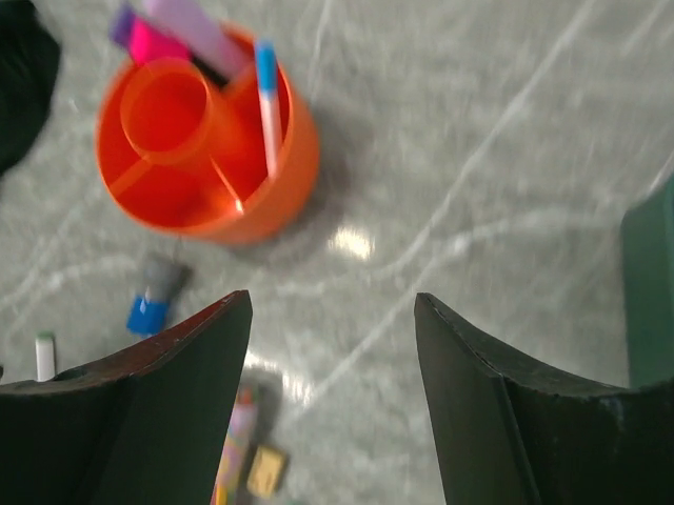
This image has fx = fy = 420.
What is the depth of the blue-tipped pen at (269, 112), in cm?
26.6
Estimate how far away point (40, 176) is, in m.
0.421
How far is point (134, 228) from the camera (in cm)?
39.0
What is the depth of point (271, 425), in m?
0.340
